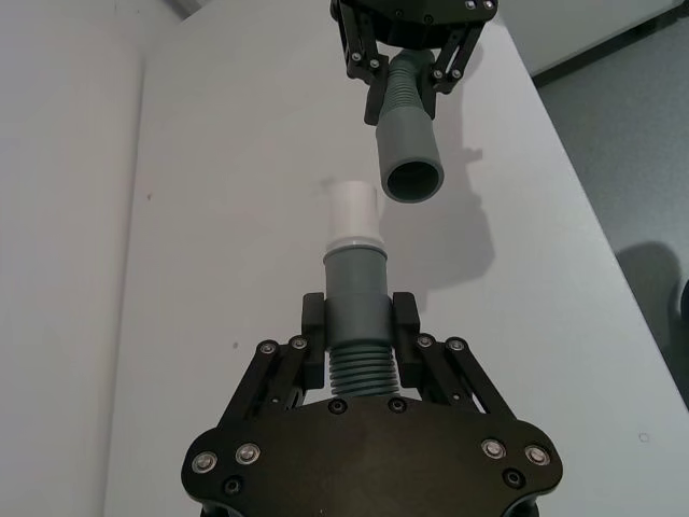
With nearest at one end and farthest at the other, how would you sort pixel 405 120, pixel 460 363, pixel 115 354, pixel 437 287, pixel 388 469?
pixel 388 469 < pixel 460 363 < pixel 405 120 < pixel 437 287 < pixel 115 354

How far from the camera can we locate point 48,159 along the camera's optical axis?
0.417m

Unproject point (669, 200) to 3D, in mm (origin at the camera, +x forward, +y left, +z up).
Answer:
(864, -671, 122)

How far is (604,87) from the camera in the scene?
100.4 centimetres

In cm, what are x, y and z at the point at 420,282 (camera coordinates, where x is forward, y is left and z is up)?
(32.0, -5.8, -1.7)

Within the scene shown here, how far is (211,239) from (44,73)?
256 millimetres

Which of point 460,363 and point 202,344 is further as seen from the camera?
point 202,344

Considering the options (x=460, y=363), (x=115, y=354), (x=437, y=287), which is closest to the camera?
(x=460, y=363)

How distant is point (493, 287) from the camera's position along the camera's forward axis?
0.983ft

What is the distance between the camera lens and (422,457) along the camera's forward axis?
106 millimetres

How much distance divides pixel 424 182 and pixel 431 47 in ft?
0.296

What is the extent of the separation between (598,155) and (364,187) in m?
0.991

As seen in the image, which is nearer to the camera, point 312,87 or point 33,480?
point 33,480

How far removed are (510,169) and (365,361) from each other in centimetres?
23.4

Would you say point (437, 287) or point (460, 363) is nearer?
point (460, 363)

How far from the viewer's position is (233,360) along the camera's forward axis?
0.350 meters

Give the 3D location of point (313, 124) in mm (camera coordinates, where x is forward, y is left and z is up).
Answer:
(418, 29, 134)

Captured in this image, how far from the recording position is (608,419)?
0.799 ft

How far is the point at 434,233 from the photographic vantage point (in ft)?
1.087

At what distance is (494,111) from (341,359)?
0.280 metres

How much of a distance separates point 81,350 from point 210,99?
30.9 cm

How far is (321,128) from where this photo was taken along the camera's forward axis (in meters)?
0.412

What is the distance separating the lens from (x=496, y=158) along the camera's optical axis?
33.4 centimetres
